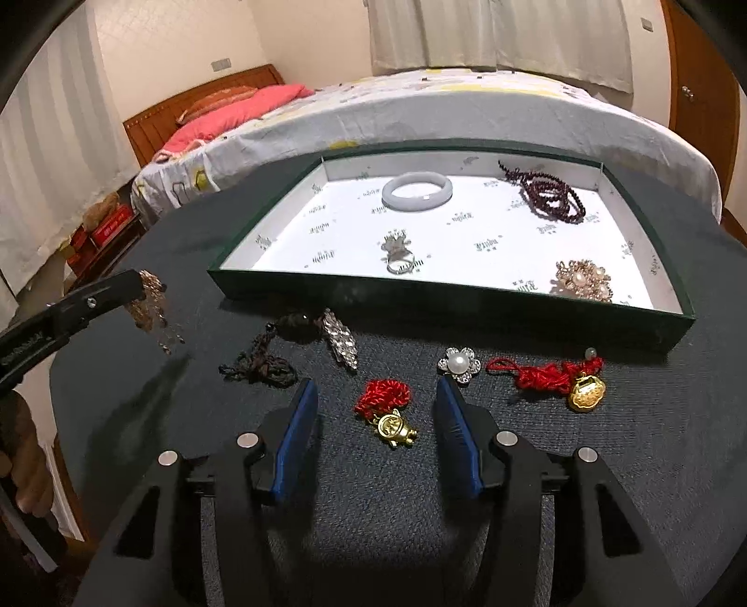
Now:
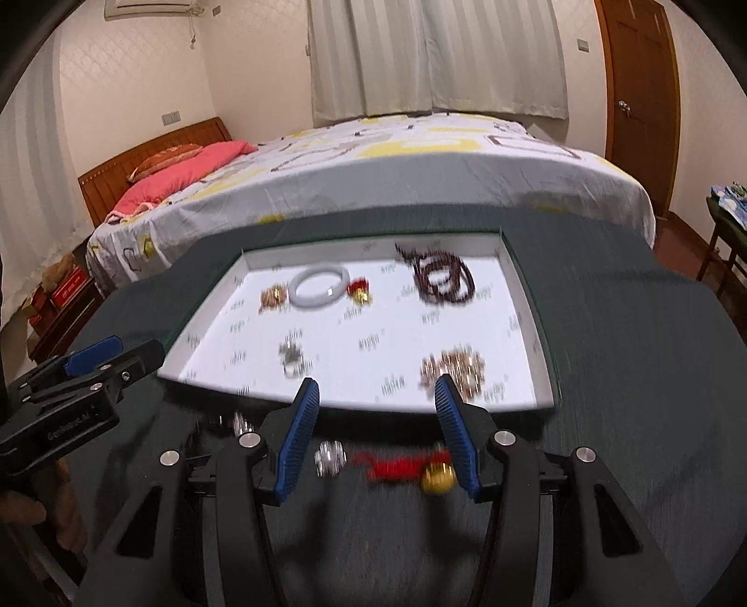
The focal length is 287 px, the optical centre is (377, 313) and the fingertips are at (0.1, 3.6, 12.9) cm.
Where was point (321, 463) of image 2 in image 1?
[448, 369]
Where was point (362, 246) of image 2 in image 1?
[463, 160]
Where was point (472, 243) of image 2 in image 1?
[575, 171]
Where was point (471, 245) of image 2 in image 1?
[574, 173]
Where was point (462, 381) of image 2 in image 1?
[596, 289]
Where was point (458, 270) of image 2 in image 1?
[565, 193]
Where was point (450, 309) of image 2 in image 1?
[564, 225]
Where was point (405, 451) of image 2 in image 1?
[548, 360]
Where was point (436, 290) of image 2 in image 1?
[547, 205]
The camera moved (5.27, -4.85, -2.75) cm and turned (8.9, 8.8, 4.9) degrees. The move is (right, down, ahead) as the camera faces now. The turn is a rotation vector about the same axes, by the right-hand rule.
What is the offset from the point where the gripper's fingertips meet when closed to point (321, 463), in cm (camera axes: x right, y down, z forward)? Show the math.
Same point in image 1: (448, 369)
Lens distortion: too large to triangulate
Depth by eye ≈ 16.3 cm
Right of the camera ≈ -3.6 cm
Down from the camera ≈ 9.6 cm
From the fingertips = (right, down, depth) − fingertips = (-3.6, 9.6, 16.3) − (0.1, 3.6, 12.9) = (-3.7, 6.0, 3.4) cm
Between the fingers? no
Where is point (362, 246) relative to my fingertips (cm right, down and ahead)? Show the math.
Same point in image 1: (463, 160)
Lens distortion: too large to triangulate
Depth by eye ≈ 32.1 cm
Right of the camera = (x − centre x) × depth / focal length = (362 − 377) × 32.1 / 287 = -1.7 cm
Down from the camera = (y − centre y) × depth / focal length = (246 − 313) × 32.1 / 287 = -7.5 cm
From the fingertips = (right, down, depth) − fingertips = (-1.7, -7.5, 32.1) − (0.1, 3.6, 12.9) = (-1.8, -11.1, 19.2) cm
Between the fingers? no
